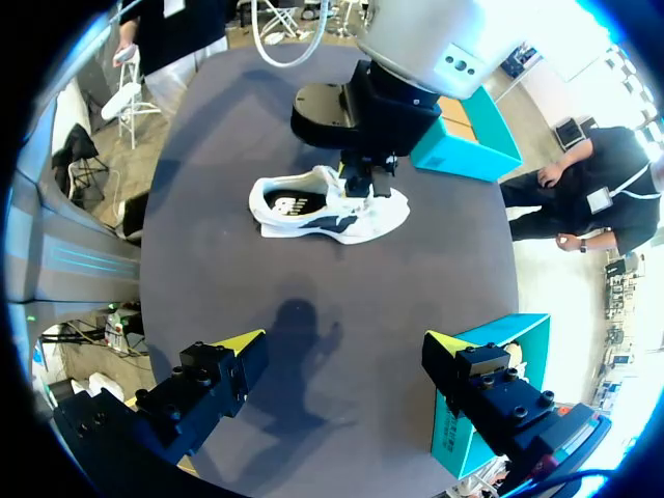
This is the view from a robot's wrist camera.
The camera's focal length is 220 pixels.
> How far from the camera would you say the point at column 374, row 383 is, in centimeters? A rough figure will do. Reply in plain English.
Looking through the camera, the point at column 374, row 383 is about 39 cm away.
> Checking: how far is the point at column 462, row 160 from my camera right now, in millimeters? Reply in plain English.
The distance between the lens and the point at column 462, row 160 is 435 mm.
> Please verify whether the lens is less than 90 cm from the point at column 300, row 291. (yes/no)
Yes.
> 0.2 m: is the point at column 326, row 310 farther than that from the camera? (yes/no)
Yes.
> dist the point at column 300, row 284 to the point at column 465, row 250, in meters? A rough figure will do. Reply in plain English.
The point at column 300, row 284 and the point at column 465, row 250 are 0.39 m apart.
